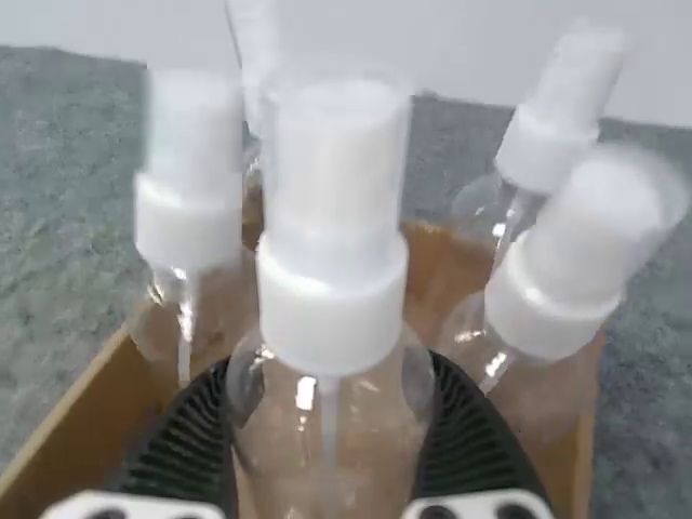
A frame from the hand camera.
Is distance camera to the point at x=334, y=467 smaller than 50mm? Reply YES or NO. NO
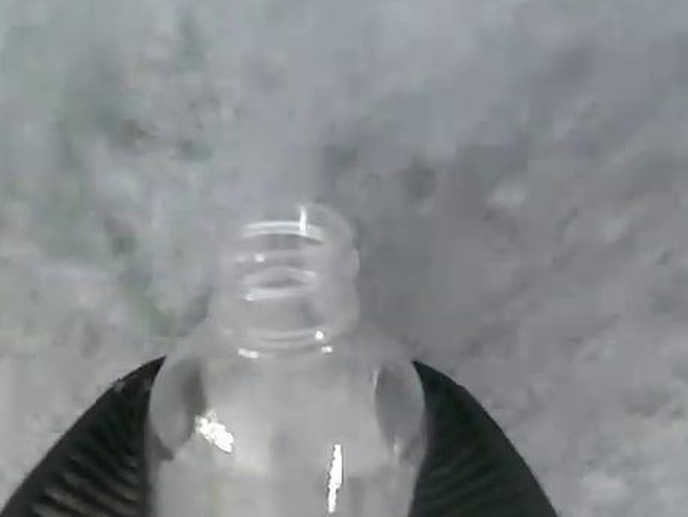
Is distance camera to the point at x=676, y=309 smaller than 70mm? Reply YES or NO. NO
